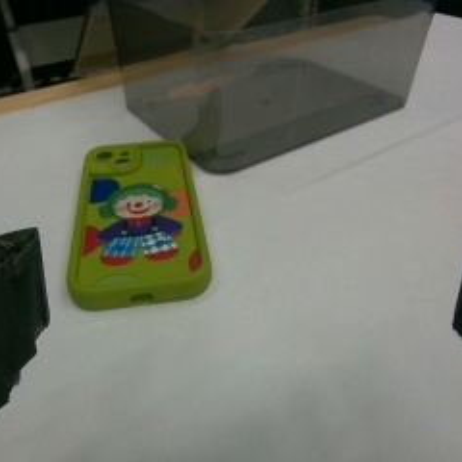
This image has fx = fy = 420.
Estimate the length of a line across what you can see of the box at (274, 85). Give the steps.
Physical span ~ 25.4 cm
Edges: (124, 85), (410, 85)
Span in the image = 410 - 124 = 286 px
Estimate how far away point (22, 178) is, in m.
0.311
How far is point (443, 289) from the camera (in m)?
0.221
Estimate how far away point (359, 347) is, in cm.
19.5
